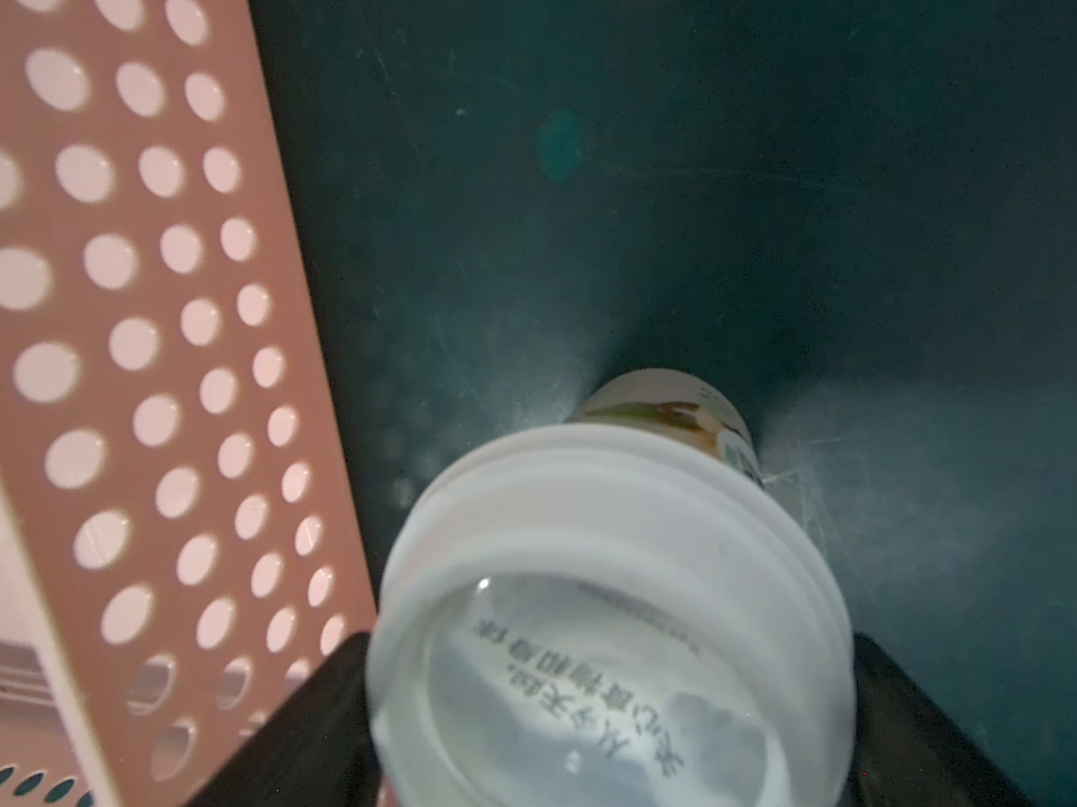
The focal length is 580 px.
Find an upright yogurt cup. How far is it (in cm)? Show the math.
Pixel: (609, 723)
Opposite edges: (376, 619), (850, 619)
Apparent size = 850 - 376 = 474 px
Actual size ≈ 6.3 cm
Depth = focal length * actual size / apparent size = 580 * 6.3 / 474 = 7.7 cm
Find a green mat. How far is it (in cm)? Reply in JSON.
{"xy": [1002, 193], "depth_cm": 12.1}
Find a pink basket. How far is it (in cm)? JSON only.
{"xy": [42, 281], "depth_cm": 9.1}
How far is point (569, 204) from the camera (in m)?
0.142
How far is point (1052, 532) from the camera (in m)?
0.135
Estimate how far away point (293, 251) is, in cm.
14.7
